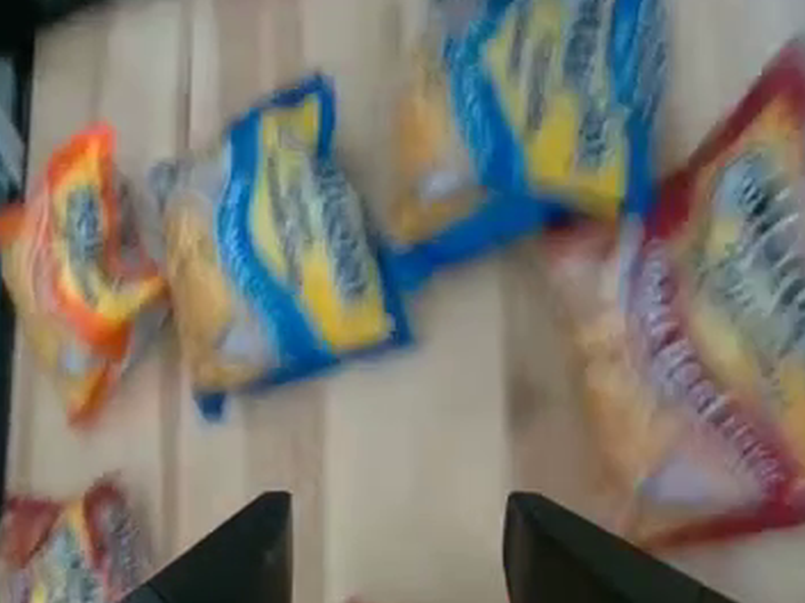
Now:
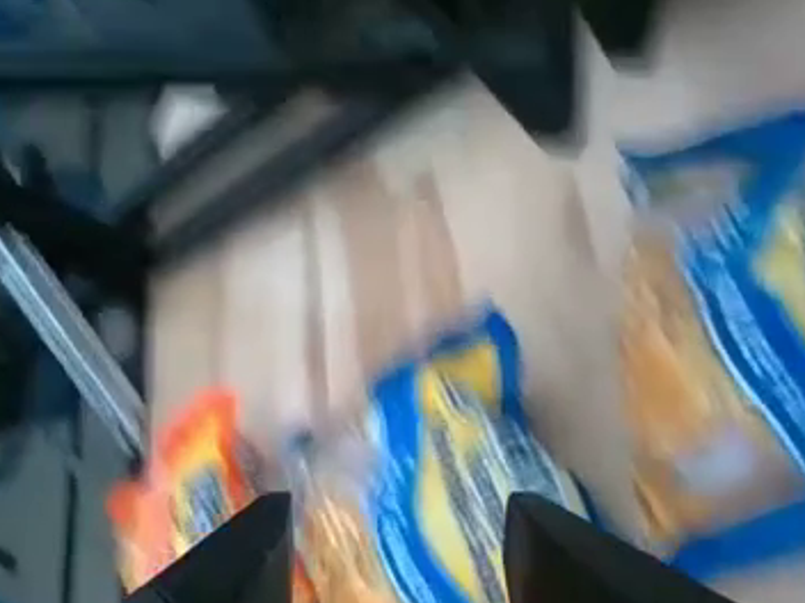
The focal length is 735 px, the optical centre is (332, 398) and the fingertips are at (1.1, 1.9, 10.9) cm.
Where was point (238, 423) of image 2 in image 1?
[114, 152]
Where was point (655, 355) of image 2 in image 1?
[415, 110]
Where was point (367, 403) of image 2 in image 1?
[221, 138]
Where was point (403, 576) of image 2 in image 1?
[235, 266]
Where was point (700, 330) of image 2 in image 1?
[445, 95]
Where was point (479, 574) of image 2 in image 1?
[288, 262]
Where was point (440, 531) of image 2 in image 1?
[263, 231]
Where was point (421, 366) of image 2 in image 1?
[265, 112]
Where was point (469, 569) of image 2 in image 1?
[281, 257]
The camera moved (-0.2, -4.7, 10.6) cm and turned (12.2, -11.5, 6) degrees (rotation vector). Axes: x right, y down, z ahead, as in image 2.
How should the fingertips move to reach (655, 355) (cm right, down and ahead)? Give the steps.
Same point in image 1: (415, 110)
Lens distortion: small
Without the rotation = (415, 110) rotated by (-12.2, 11.5, -6) degrees = (538, 257)
Shift in x = 538 − 655 = -117 px
Pixels from centre = 538 − 332 = 206 px
Depth = (focal length × move right − pixels from centre × move ahead) ÷ shift = (735 × (-0.2) − 206 × 10.6) ÷ (-117) = (-147 − 2183.6) ÷ (-117) = -2330.6 ÷ (-117) = 19.9 cm
Right of the camera = (x − centre x) × depth ÷ focal length = (655 − 332) × 19.9 ÷ 735 = 8.7 cm
Down from the camera = (y − centre y) × depth ÷ focal length = (355 − 398) × 19.9 ÷ 735 = -1.2 cm
From the fingertips = (right, down, depth) − fingertips = (8.7, -1.2, 19.9) − (1.1, 1.9, 10.9) = (7.6, -3.1, 9.0) cm
Would the fingertips close on that exact spot? no
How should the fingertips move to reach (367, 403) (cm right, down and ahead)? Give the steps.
Same point in image 1: (221, 138)
Lens distortion: small
Without the rotation = (221, 138) rotated by (-12.2, 11.5, -6) degrees = (354, 311)
Shift in y = 311 − 403 = -92 px
Pixels from centre = 311 − 398 = -87 px
Depth = (focal length × move down − pixels from centre × move ahead) ÷ shift = (735 × (-4.7) − (-87) × 10.6) ÷ (-92) = (-3454.5 − (-922.2)) ÷ (-92) = -2532.3 ÷ (-92) = 27.5 cm
Right of the camera = (x − centre x) × depth ÷ focal length = (367 − 332) × 27.5 ÷ 735 = 1.3 cm
Down from the camera = (y − centre y) × depth ÷ focal length = (403 − 398) × 27.5 ÷ 735 = 0.2 cm
From the fingertips = (right, down, depth) − fingertips = (1.3, 0.2, 27.5) − (1.1, 1.9, 10.9) = (0.2, -1.7, 16.6) cm
Would the fingertips close on that exact spot? no
